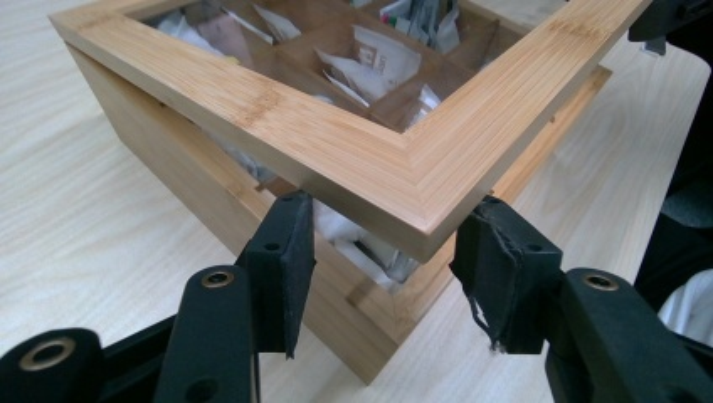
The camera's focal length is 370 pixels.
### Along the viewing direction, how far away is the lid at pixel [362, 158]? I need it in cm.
About 8.8cm from the camera.

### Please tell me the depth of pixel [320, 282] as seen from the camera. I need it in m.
Approximately 0.136m.

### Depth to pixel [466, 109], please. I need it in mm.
100mm, roughly.

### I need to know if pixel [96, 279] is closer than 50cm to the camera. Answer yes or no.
yes

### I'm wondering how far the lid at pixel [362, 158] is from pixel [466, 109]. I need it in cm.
3.4cm

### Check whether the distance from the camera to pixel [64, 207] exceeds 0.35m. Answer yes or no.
no

